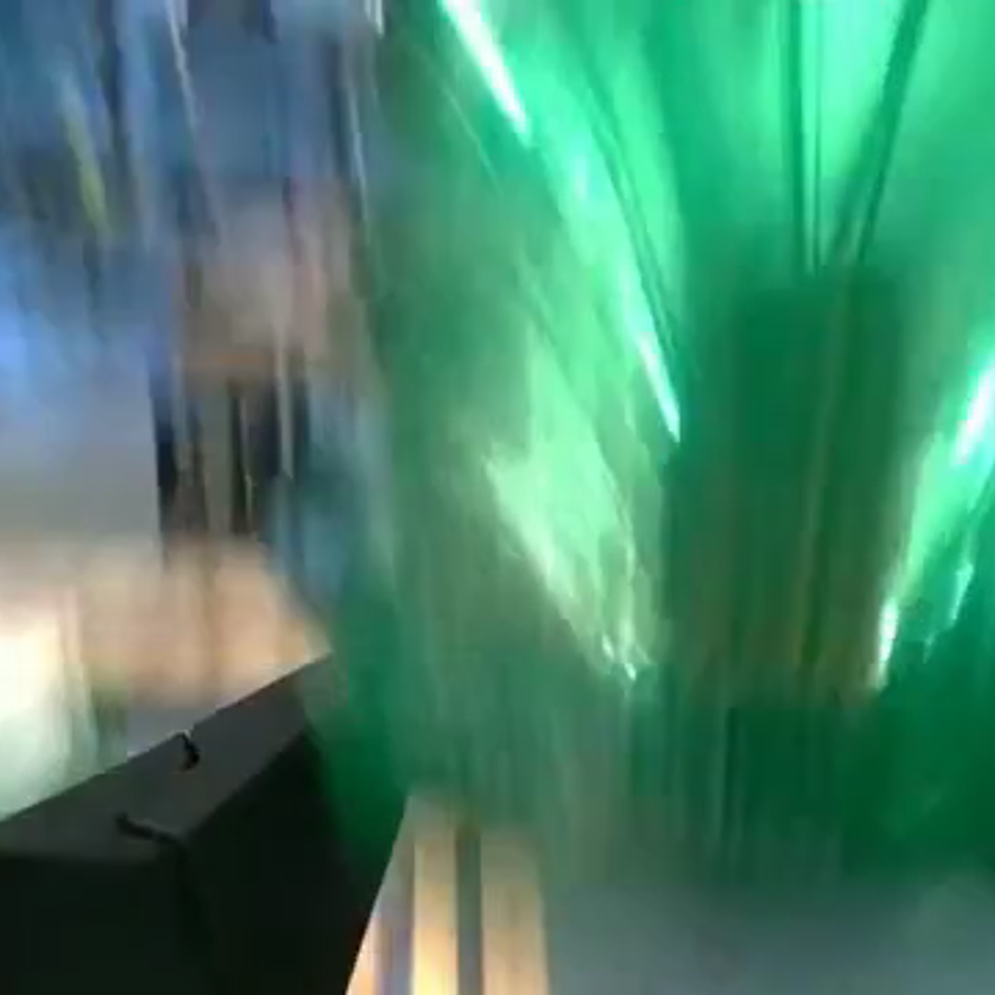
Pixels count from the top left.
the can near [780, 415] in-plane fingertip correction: 0.3 cm to the right, 3.8 cm up
